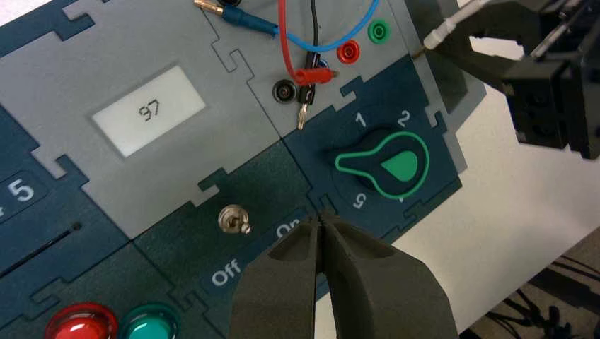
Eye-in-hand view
Before I do anything, I need to know how wide the top switch is. Answer in inches. Number only. 0.7
Before I do anything, I need to know how wide the green-rimmed knob is. Answer in inches. Number only. 1.9
How far is the green-rimmed knob from where the picture was taken (inches)? Number only. 7.2
In the actual world, the display at (148,111) is how far from the green-rimmed knob at (386,164) (inches)? Number only. 5.3
Depth estimate for the display, please. Answer in inches. Number only. 6.2
